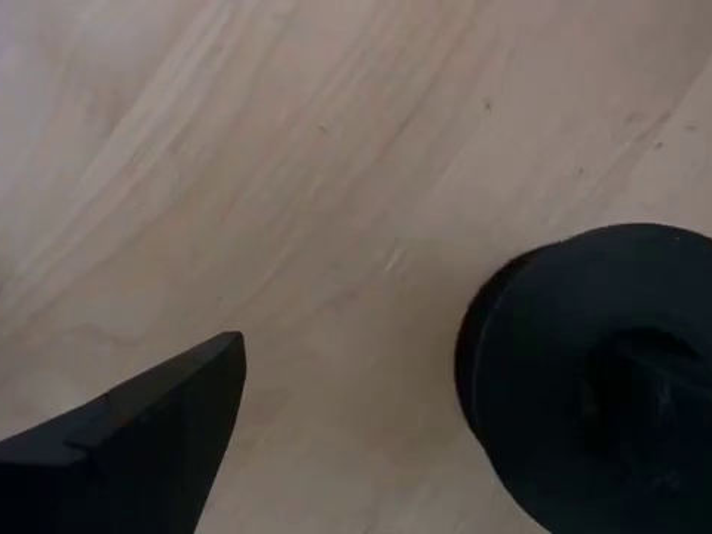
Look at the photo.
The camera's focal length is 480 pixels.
So how far away from us is the round black puck at pixel x=638, y=373 in this picture?
3.4 in.
Tell me the distance from the viewpoint to the spot at pixel x=80, y=502.
2.2 in.
Distance of the spot at pixel x=241, y=463 from the lens?
5.2 in.
How far into the scene is the spot at pixel x=678, y=484, counting from the camera?
3.0 in.
